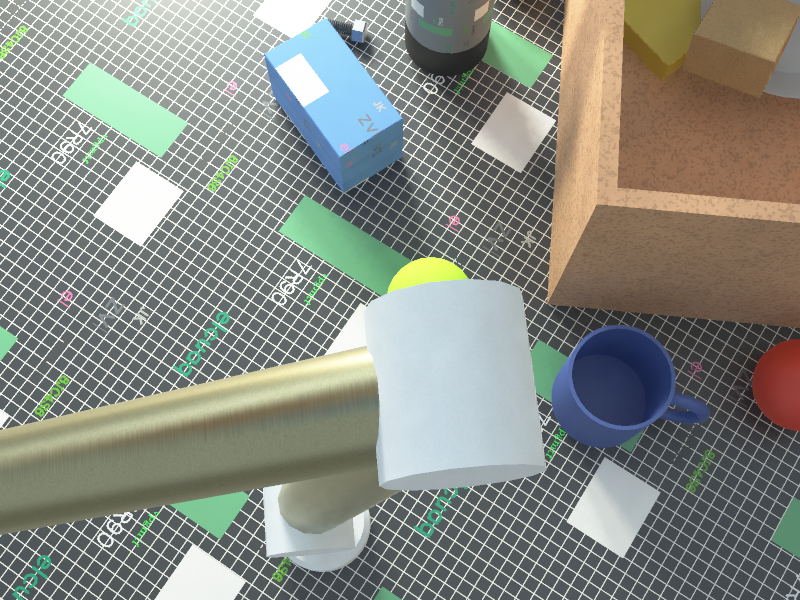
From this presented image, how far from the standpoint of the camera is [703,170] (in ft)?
2.906

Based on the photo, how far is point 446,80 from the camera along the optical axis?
0.914m

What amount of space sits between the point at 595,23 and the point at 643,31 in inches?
7.53

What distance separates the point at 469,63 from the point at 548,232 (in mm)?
169

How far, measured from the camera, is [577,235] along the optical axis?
2.342ft

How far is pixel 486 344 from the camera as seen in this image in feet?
1.062

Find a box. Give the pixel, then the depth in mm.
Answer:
[335,104], 825 mm

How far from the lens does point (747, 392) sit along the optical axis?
83.2 centimetres

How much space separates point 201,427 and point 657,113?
2.144 feet

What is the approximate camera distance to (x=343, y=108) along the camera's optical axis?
82.4 centimetres

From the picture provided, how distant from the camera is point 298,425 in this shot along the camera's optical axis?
0.344m

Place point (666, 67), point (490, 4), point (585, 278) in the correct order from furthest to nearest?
point (666, 67)
point (490, 4)
point (585, 278)

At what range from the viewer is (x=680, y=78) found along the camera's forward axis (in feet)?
2.992

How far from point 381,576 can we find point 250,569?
0.102 metres

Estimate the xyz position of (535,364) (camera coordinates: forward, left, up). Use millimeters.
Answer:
(838, -112, -53)

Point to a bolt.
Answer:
(351, 29)

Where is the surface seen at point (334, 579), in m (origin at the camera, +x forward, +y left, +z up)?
(0.787, 0.051, -0.217)

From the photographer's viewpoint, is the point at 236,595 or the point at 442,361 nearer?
the point at 442,361
